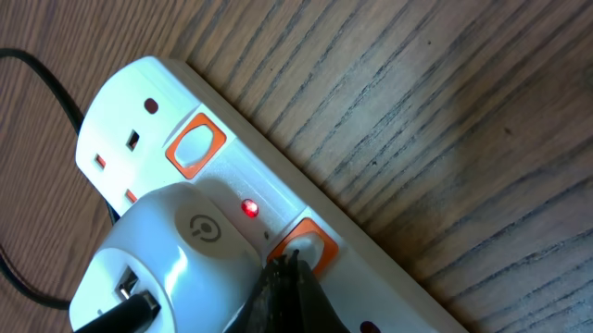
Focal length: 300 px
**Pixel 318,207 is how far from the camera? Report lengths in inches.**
4.1

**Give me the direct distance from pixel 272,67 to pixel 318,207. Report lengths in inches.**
2.2

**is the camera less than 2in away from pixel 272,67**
no

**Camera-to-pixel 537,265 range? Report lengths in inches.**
3.7

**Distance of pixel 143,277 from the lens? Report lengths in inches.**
3.1

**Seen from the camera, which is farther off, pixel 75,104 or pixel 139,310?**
pixel 75,104

